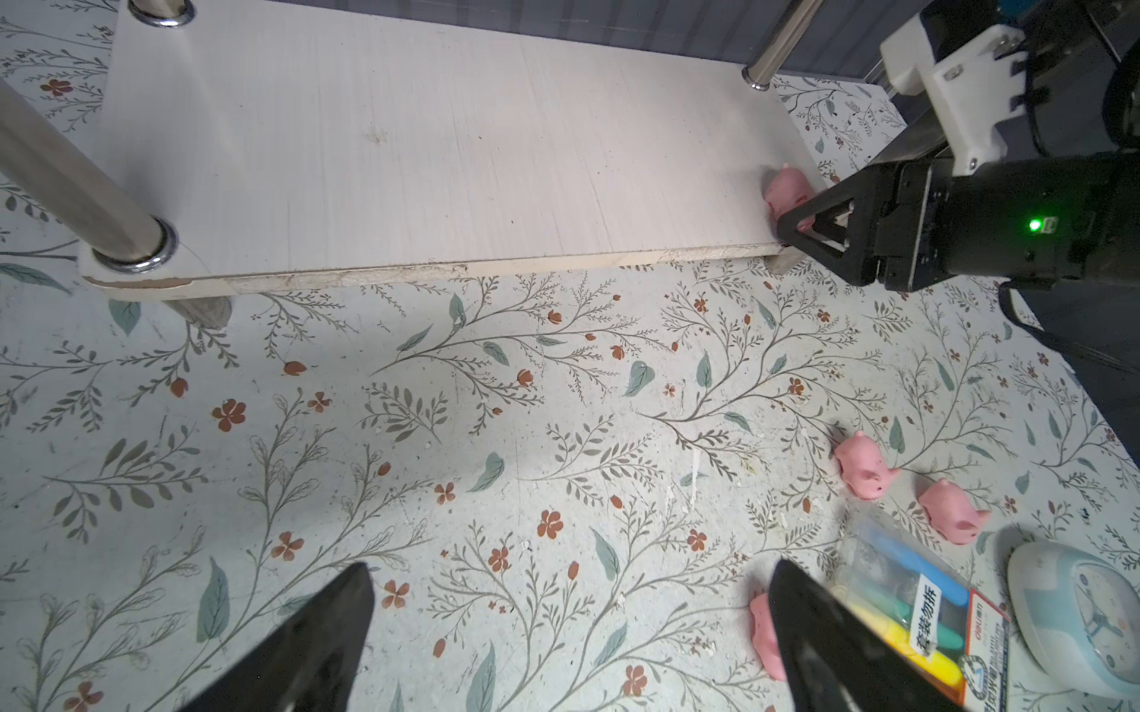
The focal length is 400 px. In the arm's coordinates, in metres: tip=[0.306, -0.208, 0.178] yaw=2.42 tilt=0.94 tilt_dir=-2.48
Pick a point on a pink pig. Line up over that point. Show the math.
Pink pig: pixel (956, 520)
Spot straight below the gripper: (497, 573)
Offset right in the image ≈ 0.360 m
Offset up in the image ≈ 0.031 m
Image right, in the arm's axes = (cos(yaw), sin(yaw)) = (cos(2.42), sin(2.42)) = (-0.751, 0.661)
Image up, in the arm's axes = (-sin(yaw), cos(yaw)) = (-0.661, -0.751)
Move = offset right × image right + offset up × image up = 0.360 × (-0.751, 0.661) + 0.031 × (-0.661, -0.751) = (-0.291, 0.215) m
New position = tip + move = (0.306, -0.208) + (-0.291, 0.215) = (0.015, 0.007) m
Length of the move = √((-0.291)² + 0.215²) = 0.362 m
Lined up before the move (within 0.02 m)? 0.362 ≥ 0.02, so no
